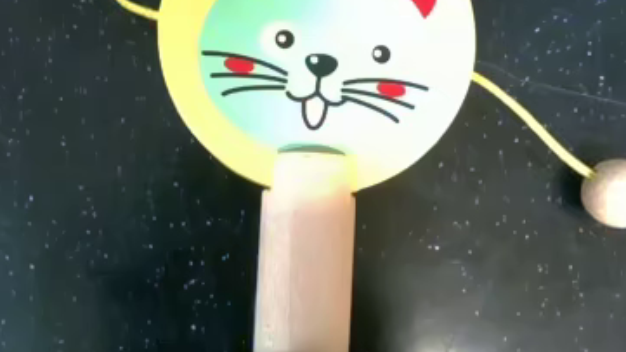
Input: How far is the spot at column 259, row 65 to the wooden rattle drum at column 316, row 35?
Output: 0.4 in
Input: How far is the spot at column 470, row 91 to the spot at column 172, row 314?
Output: 2.6 in
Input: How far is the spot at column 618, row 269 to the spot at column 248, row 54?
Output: 3.0 in
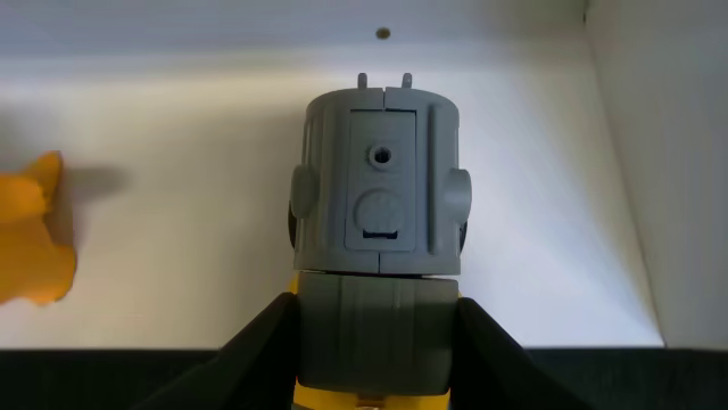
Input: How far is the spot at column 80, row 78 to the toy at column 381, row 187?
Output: 8.0 in
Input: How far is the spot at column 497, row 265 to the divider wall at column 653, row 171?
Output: 3.0 in
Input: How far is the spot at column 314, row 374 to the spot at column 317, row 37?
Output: 7.1 in
